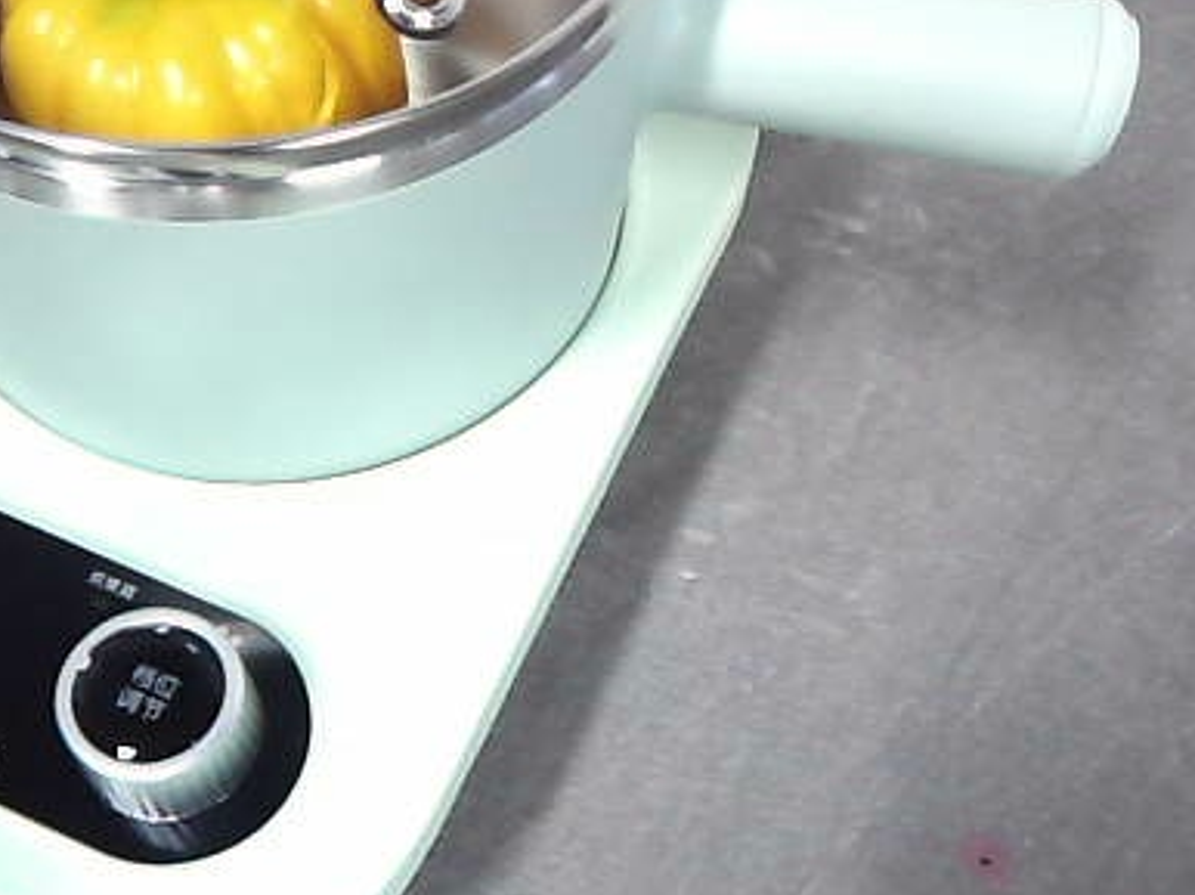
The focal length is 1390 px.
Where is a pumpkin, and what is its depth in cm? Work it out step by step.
Position in the image: (199, 4)
Edge pixels: (1, 15), (379, 15)
Apparent size = 379 - 1 = 378 px
Actual size ≈ 7.3 cm
Distance = focal length * actual size / apparent size = 1390 * 7.3 / 378 = 26.8 cm
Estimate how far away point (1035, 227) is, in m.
0.376
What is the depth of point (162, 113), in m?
0.258
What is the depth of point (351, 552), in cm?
27.2
